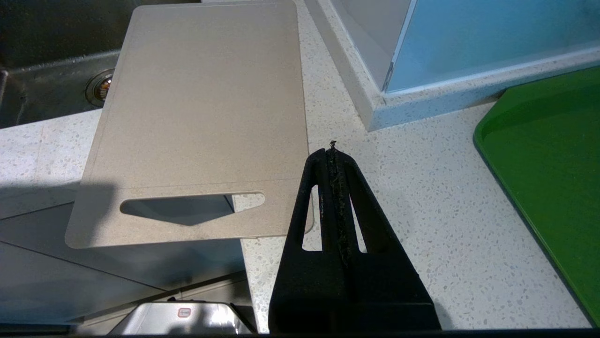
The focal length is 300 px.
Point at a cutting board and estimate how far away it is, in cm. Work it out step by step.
Location: (200, 136)
Opposite edges: (97, 127), (305, 116)
Size in pixels = sqrt((305 - 97)**2 + (127 - 116)**2) = 208 px
Actual size ~ 24.2 cm
Distance = focal length * actual size / size in pixels = 300 * 24.2 / 208 = 34.9 cm
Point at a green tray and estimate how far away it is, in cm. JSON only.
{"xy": [536, 137], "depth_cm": 34.0}
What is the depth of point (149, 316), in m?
0.837
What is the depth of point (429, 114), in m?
0.349
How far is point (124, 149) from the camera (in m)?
0.335
